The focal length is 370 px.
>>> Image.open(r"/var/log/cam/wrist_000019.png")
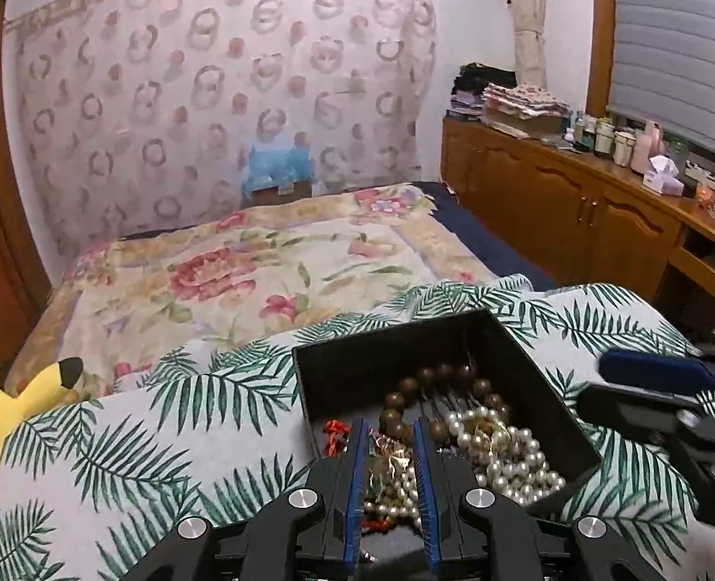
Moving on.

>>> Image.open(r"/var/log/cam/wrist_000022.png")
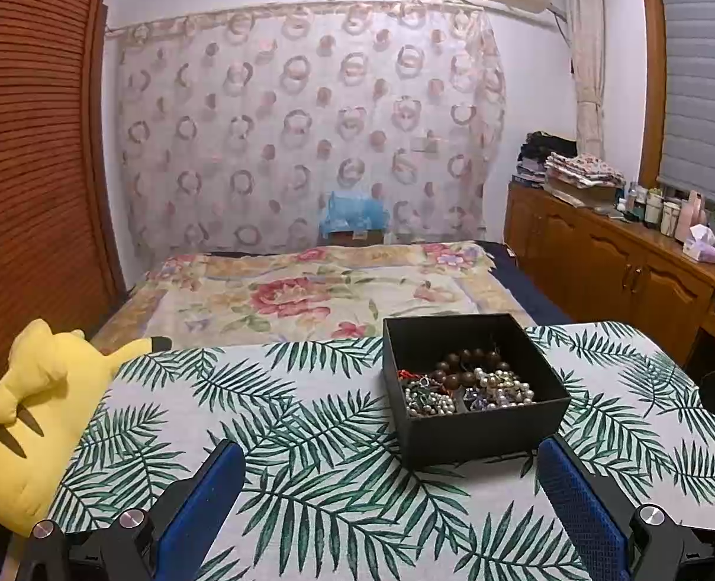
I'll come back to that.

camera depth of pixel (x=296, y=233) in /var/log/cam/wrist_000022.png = 2149 millimetres
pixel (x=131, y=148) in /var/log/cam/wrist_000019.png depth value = 1533 millimetres
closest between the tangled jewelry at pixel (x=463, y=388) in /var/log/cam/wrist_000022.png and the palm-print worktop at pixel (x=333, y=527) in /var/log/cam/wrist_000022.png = the palm-print worktop
